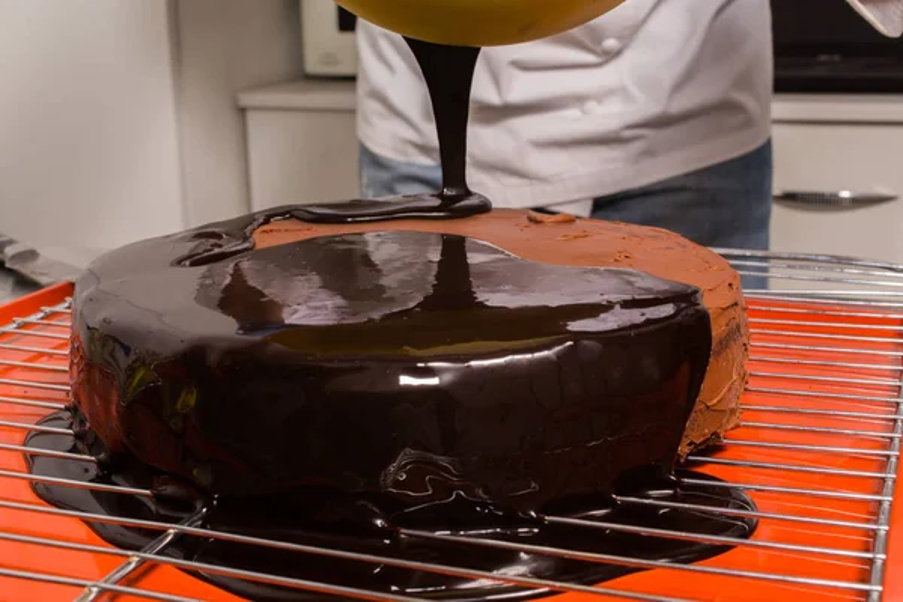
What's the depth of the blue jeans at 659,203 in this frame? Answer in a sentence.
=> I'd say 135.4 centimeters.
camera to the point at 325,447 longer than camera to the point at 29,158? Write 1 for yes and 0 for no.
=> 0
What distance is the point at 285,446 from the camera at? Answer in a sentence.
=> Its depth is about 89.2 centimeters.
What's the distance to the point at 178,500 from the camera position? Answer in a sentence.
=> I'd estimate 92.5 centimeters.
